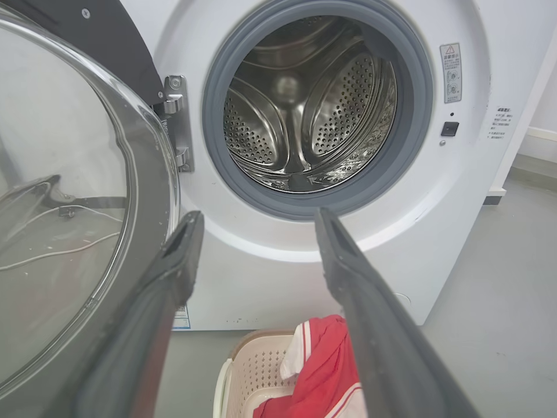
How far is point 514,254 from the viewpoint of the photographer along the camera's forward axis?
0.965 meters

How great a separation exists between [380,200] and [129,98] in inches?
16.29

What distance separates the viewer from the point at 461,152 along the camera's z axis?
456mm

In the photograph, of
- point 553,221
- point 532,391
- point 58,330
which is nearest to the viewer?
point 58,330

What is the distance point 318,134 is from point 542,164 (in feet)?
4.845

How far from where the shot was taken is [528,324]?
0.726 m

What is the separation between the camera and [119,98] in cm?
21.9

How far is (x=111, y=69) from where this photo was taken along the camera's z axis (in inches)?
10.10

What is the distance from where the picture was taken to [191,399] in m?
0.534

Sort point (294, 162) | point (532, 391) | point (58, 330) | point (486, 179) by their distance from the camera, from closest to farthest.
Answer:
1. point (58, 330)
2. point (486, 179)
3. point (532, 391)
4. point (294, 162)

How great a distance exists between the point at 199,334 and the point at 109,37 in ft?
1.962

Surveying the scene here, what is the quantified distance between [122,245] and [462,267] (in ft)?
3.164

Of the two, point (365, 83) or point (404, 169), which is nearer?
point (404, 169)

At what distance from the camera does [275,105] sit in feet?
2.508

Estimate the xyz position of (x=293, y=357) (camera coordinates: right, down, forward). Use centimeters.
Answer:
(2.4, 25.5, 49.5)

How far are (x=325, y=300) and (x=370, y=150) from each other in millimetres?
312

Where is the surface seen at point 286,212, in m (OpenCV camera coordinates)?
(0.013, 0.007, 0.500)

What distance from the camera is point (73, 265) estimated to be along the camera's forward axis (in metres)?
0.269

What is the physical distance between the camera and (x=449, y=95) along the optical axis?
0.416 m

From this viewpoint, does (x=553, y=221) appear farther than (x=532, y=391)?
Yes

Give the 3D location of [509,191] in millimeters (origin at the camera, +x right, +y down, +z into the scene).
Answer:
(1088, -80, 1359)

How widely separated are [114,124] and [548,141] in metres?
2.100
